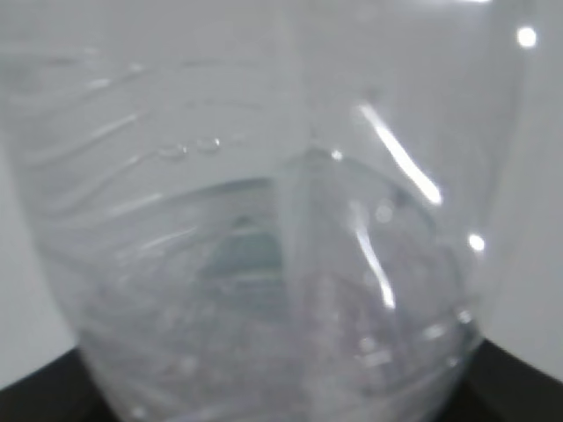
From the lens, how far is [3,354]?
175mm
